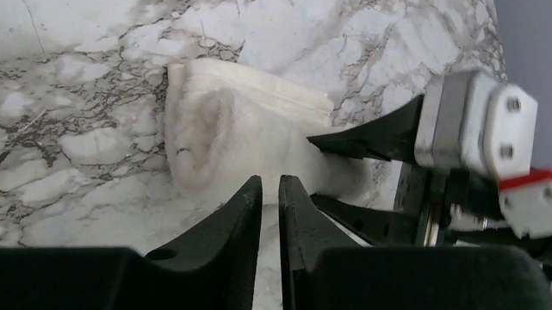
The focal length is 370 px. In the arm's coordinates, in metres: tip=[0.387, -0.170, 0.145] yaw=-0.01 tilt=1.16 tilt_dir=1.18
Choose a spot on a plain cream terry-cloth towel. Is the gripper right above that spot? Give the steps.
Plain cream terry-cloth towel: pixel (244, 114)
Where the gripper would land: (146, 184)
Error right in the image ≈ 0.034 m
Error up in the image ≈ 0.042 m
Image right, in the arm's axes = (cos(yaw), sin(yaw)) = (cos(-0.01), sin(-0.01)) = (1.000, -0.010)
Image up, in the arm's axes = (-sin(yaw), cos(yaw)) = (0.010, 1.000)
Move = error right × image right + error up × image up = 0.034 × (1.000, -0.010) + 0.042 × (0.010, 1.000) = (0.034, 0.042) m
New position = tip + move = (0.387, -0.170) + (0.034, 0.042) = (0.421, -0.128) m
Distance to move = √(0.034² + 0.042²) = 0.054 m
Lined up (within 0.02 m)? 0.054 ≥ 0.02, so no
